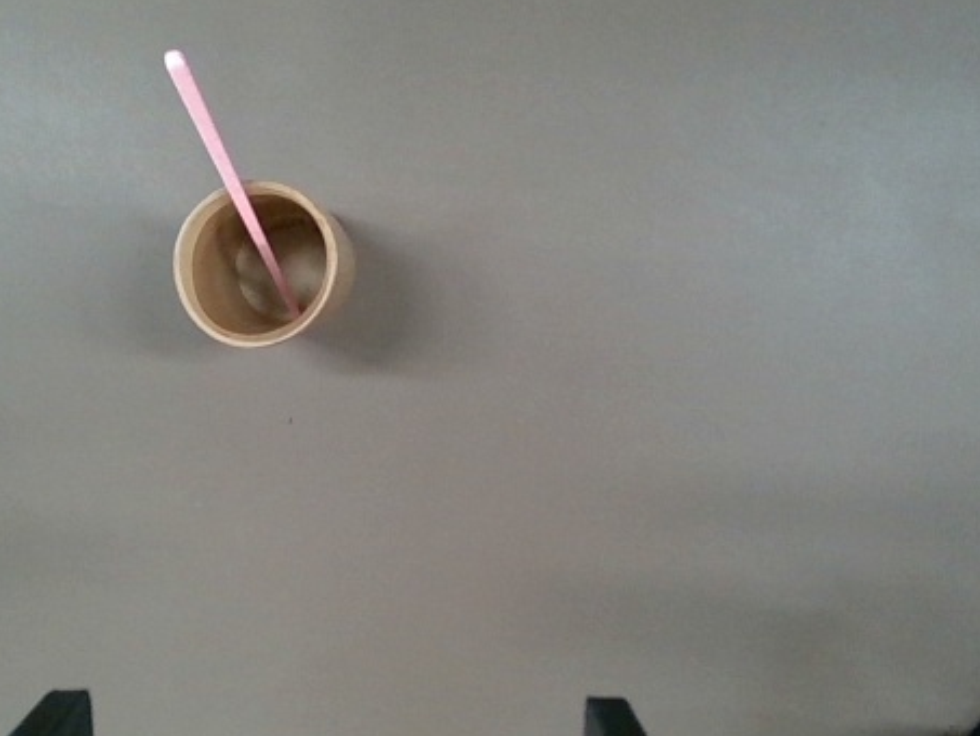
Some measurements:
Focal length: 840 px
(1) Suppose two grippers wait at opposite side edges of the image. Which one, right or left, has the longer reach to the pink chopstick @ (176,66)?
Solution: Right
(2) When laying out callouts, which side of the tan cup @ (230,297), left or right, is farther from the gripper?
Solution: Left
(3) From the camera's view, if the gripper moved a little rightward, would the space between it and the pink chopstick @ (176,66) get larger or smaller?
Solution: Larger
